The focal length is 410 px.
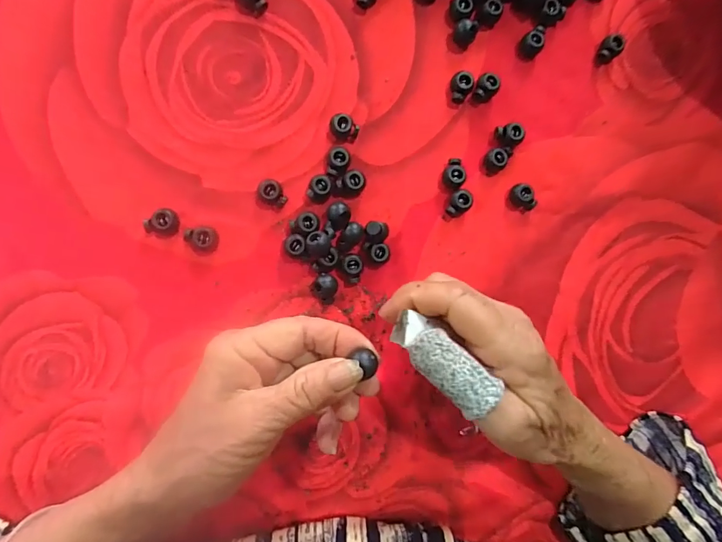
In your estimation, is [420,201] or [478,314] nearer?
[478,314]

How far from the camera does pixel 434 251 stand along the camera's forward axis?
0.280 m

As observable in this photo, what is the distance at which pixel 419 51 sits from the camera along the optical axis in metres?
0.279

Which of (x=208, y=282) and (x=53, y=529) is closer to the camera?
(x=53, y=529)

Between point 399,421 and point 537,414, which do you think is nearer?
point 537,414

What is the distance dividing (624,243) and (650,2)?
0.179m

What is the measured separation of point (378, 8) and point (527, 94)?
0.387ft

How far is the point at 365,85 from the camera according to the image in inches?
10.89

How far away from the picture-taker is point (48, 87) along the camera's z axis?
24.7 centimetres

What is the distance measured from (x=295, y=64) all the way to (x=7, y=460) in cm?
29.5

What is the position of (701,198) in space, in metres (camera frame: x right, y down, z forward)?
(0.254, -0.054, 0.308)

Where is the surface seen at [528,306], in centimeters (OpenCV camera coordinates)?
(11.6, 2.5, 28.7)

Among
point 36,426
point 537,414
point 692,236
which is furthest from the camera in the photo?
point 692,236

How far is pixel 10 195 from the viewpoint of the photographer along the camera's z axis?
0.243 meters

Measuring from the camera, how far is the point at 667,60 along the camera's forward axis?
30.9 centimetres

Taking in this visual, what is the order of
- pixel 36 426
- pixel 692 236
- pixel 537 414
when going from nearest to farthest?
pixel 537 414 < pixel 36 426 < pixel 692 236

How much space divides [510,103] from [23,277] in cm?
33.0

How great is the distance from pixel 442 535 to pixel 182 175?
27.0 centimetres

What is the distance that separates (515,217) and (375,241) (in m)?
0.101

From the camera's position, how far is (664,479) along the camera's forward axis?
238 mm

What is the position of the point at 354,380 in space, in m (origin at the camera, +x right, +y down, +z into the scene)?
(-0.003, 0.053, 0.199)

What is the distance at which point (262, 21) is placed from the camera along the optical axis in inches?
10.46

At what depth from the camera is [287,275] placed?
270 millimetres
